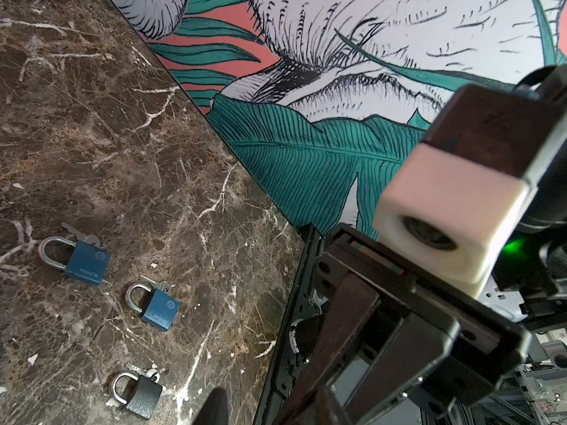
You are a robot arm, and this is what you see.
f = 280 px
(1) On screen, must the padlock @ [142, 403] move down or up to reach the blue lock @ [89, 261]?
Solution: up
(2) Would the blue lock be to the left of the fingers in this picture?
Solution: yes
(3) Can you tell me which way the gripper should slide sideways to line up with the padlock?
Solution: left
